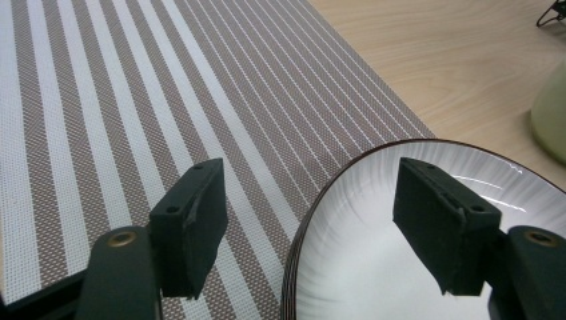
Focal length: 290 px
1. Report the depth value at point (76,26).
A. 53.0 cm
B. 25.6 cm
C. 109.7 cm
B. 25.6 cm
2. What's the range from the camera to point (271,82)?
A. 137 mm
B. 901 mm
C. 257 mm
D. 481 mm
C. 257 mm
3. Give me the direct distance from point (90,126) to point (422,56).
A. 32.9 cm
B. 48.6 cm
A. 32.9 cm
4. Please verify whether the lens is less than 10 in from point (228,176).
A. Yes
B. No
A. Yes
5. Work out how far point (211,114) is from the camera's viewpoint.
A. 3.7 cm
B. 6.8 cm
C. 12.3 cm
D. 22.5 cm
D. 22.5 cm
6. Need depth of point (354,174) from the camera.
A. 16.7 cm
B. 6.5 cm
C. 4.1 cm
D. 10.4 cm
A. 16.7 cm
